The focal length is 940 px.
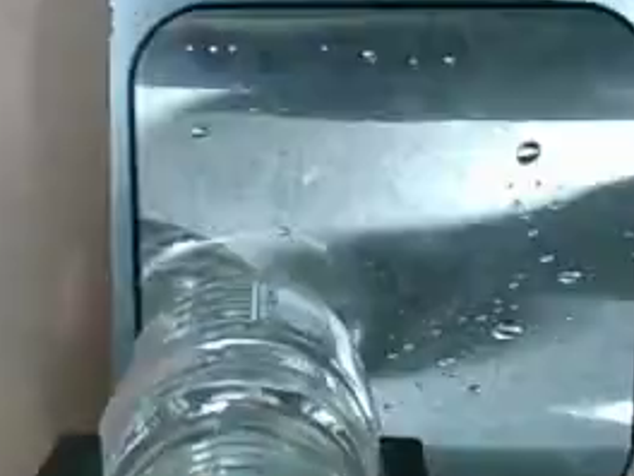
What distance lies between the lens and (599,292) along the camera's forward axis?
0.252 m

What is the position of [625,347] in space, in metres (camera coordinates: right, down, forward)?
(0.083, 0.029, 0.256)

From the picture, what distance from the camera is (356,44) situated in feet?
0.773

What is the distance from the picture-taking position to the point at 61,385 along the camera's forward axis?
275 millimetres

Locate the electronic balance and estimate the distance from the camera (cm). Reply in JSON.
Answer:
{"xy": [531, 239], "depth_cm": 24.7}

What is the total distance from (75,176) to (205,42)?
0.060 m

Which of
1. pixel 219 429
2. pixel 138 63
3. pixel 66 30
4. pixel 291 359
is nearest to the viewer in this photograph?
pixel 219 429

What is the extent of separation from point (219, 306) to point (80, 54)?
0.100 meters

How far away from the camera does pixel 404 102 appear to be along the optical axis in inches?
9.36

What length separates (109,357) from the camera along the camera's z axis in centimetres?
27.5

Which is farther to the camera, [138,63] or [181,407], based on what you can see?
[138,63]

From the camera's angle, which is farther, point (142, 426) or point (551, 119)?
point (551, 119)

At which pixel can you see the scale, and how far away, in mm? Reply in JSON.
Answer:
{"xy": [385, 169], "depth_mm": 239}

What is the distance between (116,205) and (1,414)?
8.2cm

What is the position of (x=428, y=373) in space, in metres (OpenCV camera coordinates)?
(0.029, 0.036, 0.251)

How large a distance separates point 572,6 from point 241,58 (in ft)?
0.288

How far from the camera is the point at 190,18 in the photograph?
0.232 metres

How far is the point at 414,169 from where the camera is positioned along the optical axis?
24.0cm

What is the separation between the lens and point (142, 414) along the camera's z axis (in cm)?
15.7
